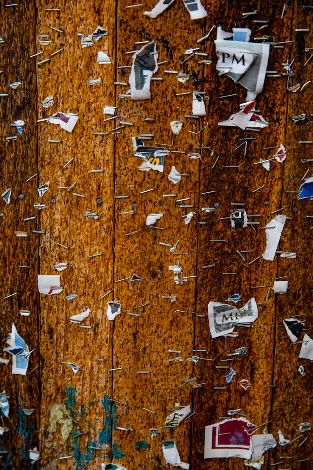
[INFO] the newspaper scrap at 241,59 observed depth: 40 cm.
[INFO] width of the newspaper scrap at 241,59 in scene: 5 cm.
